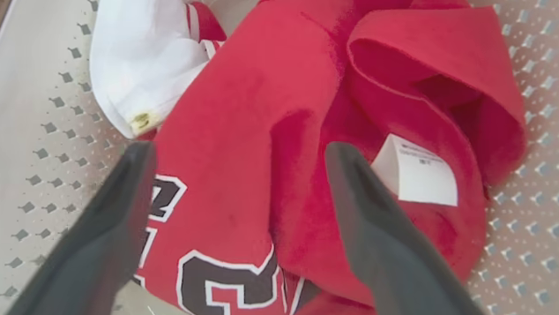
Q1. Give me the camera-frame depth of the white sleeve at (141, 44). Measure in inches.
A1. 7.9

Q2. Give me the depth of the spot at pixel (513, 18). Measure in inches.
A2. 7.3

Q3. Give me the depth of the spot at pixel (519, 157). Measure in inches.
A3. 7.0

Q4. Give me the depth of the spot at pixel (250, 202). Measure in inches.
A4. 7.2

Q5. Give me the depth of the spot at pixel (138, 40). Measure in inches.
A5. 7.9

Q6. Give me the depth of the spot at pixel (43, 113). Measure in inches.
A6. 7.5

